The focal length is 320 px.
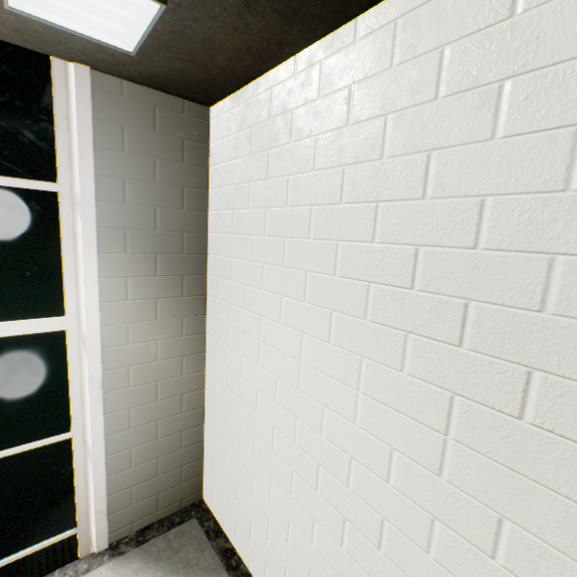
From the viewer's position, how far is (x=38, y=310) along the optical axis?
2098 millimetres

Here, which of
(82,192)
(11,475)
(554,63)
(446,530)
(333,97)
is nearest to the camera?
(554,63)

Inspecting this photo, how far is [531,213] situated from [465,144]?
1.02 ft

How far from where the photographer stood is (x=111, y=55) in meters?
1.76

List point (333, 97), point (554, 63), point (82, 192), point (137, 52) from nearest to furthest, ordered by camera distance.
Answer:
1. point (554, 63)
2. point (333, 97)
3. point (137, 52)
4. point (82, 192)

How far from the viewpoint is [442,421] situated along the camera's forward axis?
3.78 ft

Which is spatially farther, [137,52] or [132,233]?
[132,233]

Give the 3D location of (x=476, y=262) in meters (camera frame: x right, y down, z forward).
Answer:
(0.61, -0.08, 1.04)

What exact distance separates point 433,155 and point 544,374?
30.5 inches

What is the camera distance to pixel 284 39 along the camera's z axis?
1.53m

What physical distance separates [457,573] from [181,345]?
2126mm

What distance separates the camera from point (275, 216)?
1.86m

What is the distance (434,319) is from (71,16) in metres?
1.95

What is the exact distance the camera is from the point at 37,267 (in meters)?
2.06

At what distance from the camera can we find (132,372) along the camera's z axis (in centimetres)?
236

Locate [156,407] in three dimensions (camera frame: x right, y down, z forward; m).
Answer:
(-1.05, 0.94, 2.52)

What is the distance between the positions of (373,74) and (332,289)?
36.1 inches

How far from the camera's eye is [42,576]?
2.36 metres

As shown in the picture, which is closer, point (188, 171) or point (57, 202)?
point (57, 202)

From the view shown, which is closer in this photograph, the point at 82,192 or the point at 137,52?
the point at 137,52

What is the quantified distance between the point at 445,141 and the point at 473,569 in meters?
1.47

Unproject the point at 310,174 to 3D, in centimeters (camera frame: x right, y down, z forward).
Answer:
(11, -57, 162)

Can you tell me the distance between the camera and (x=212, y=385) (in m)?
2.65
